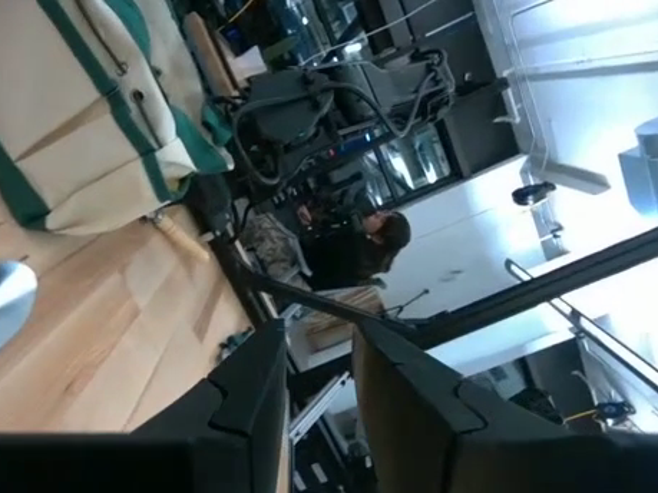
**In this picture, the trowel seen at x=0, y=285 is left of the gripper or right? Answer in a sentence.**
Horizontally, the trowel seen at x=0, y=285 is offset from the gripper to the left.

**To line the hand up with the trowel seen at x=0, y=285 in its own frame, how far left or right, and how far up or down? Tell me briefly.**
It's 17 cm left and 5 cm down.

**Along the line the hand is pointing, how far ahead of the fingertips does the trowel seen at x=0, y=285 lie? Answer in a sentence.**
In the gripper's forward direction, the gap from the tips to the trowel seen at x=0, y=285 measures 15 cm.

